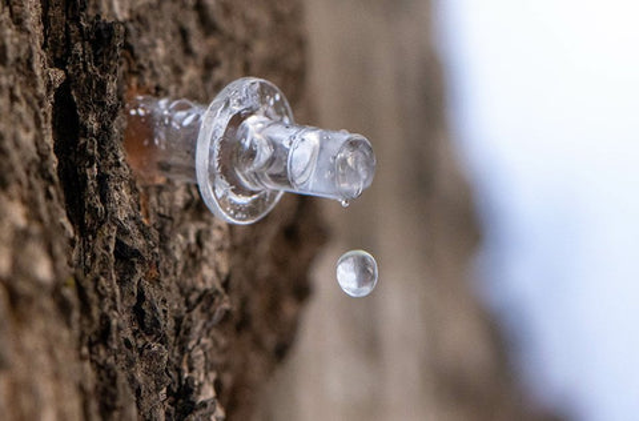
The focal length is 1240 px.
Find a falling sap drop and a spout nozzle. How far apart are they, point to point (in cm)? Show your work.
Falling sap drop: at (357, 273), depth ≈ 13.4 cm
Spout nozzle: at (272, 155), depth ≈ 13.7 cm
Gap in the image plane ≈ 1.6 cm
Depth gap = 13.7 - 13.4 = 0.3 cm
Distance = sqrt(gap in the image plane^2 + depth gap^2) = sqrt(1.6^2 + 0.3^2) = 1.6 cm
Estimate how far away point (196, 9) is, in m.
0.18
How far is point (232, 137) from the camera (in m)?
0.14
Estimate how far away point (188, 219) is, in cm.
15.8
